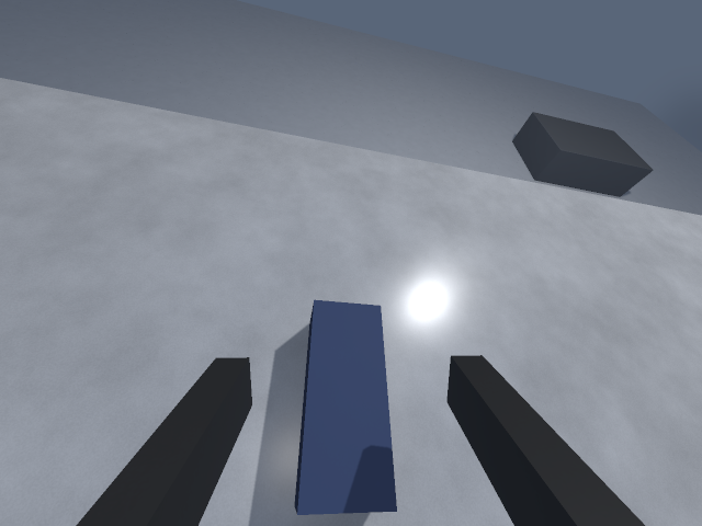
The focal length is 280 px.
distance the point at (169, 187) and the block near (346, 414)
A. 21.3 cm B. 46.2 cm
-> A
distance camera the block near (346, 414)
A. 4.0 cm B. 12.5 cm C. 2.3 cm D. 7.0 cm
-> B
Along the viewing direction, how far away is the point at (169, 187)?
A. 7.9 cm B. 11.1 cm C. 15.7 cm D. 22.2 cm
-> D
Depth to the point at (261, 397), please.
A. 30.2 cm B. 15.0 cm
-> B
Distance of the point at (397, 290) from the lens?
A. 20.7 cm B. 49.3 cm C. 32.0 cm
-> A
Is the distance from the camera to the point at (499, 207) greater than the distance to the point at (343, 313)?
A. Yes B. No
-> A
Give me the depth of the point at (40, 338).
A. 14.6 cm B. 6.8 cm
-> A
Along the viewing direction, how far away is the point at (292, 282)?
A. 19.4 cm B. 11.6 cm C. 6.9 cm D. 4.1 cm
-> A
